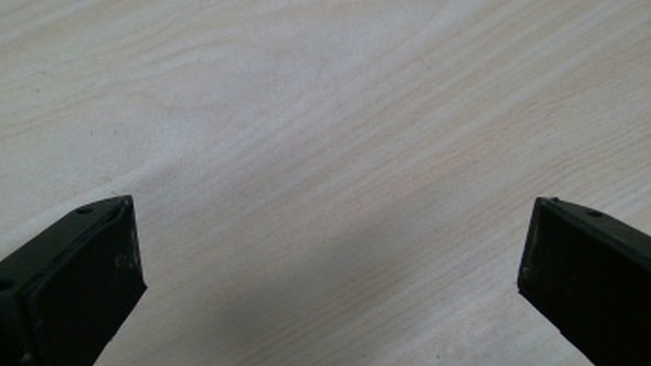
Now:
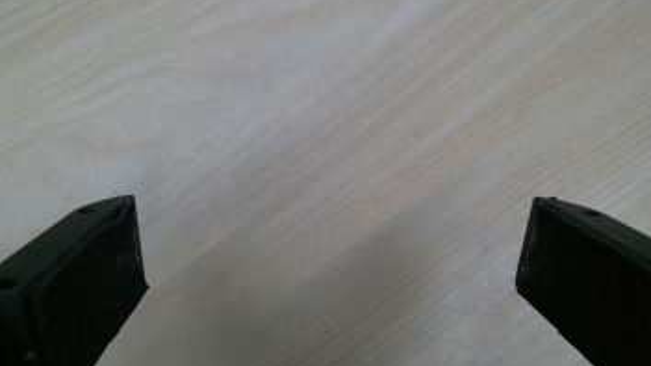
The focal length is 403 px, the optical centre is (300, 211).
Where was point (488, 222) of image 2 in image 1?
[517, 206]
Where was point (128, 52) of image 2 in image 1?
[198, 23]
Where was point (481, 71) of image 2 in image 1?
[519, 70]
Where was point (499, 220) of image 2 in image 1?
[527, 205]
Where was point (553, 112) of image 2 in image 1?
[583, 113]
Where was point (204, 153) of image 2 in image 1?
[262, 120]
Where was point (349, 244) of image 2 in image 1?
[388, 214]
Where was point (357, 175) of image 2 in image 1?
[399, 153]
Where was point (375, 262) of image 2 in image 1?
[411, 233]
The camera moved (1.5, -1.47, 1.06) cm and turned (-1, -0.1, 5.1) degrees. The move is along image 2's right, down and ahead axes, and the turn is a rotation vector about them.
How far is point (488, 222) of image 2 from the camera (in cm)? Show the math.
In image 1: (517, 206)
Lens distortion: small
Corrected for the turn = (517, 206) rotated by (1, 0.1, -5.1) degrees = (516, 180)
Disparity in y = 180 − 222 = -42 px
Pixels from centre = 180 − 211 = -31 px
Depth = (focal length × move down − pixels from centre × move ahead) / disparity = (403 × (-1.47) − (-31) × 1.06) / (-42) = (-592.41 − (-32.86)) / (-42) = -559.55 / (-42) = 13.3 cm
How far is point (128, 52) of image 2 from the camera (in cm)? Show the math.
In image 1: (198, 23)
Lens distortion: small
Corrected for the turn = (198, 23) rotated by (1, 0.1, -5.1) degrees = (181, 24)
Disparity in x = 181 − 128 = 53 px
Pixels from centre = 181 − 300 = -119 px
Depth = (focal length × move right − pixels from centre × move ahead) / disparity = (403 × 1.5 − (-119) × 1.06) / 53 = (604.5 − (-126.14)) / 53 = 730.64 / 53 = 13.8 cm
